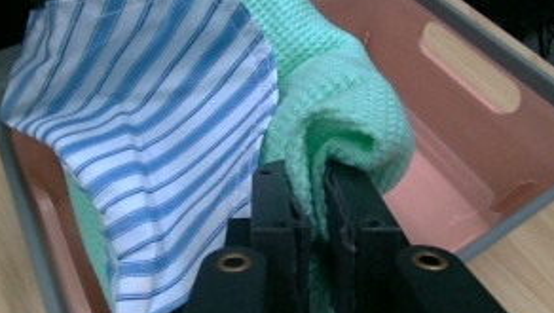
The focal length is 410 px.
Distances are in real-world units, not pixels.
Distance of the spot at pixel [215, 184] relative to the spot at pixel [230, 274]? 0.058 m
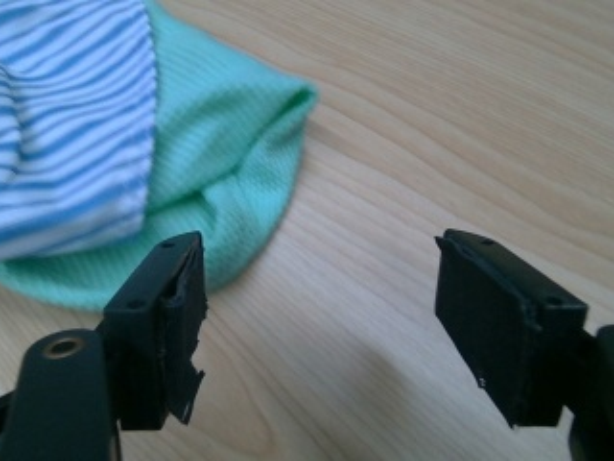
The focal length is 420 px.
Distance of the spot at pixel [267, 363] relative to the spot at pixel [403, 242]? 0.062 m
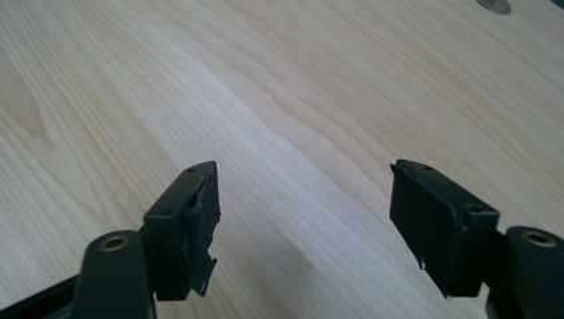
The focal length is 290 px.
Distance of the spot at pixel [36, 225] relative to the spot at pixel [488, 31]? 0.366 m
